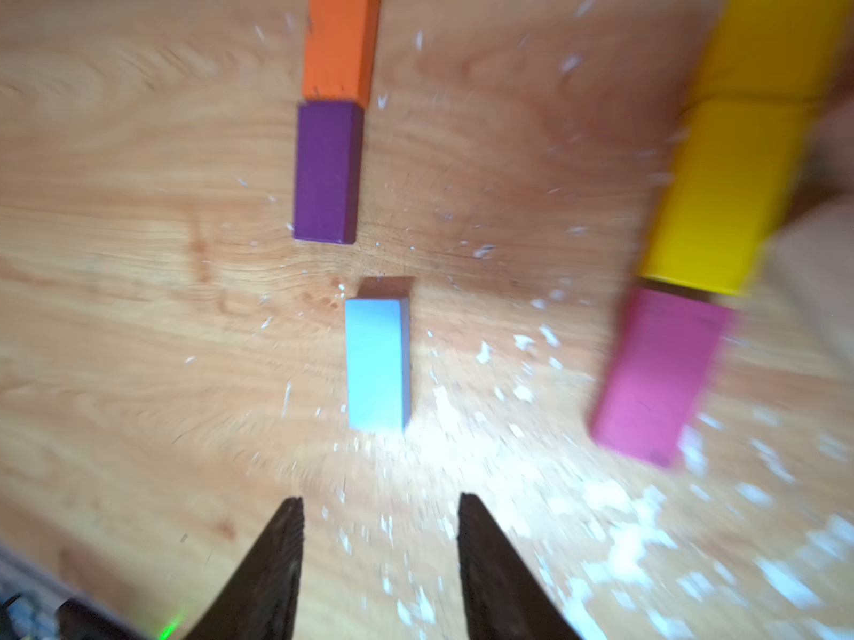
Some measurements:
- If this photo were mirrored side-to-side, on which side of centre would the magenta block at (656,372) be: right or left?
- left
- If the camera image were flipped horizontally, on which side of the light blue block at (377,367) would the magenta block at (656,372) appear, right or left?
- left
